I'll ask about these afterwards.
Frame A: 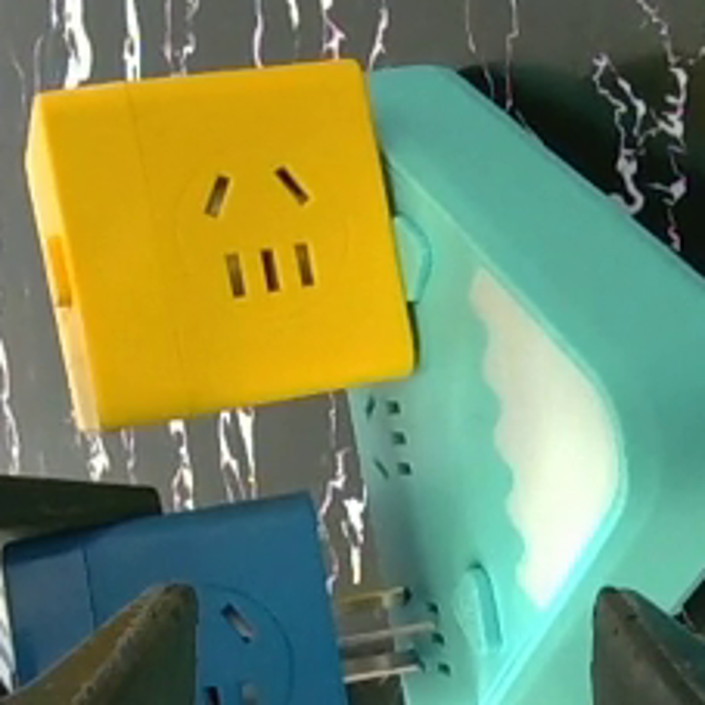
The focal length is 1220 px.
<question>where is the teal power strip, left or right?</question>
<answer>Right</answer>
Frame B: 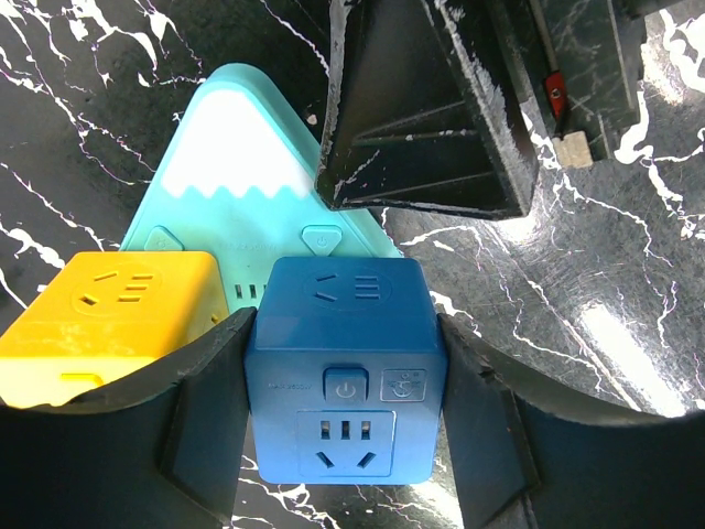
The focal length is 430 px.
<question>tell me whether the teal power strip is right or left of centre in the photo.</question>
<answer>Left</answer>
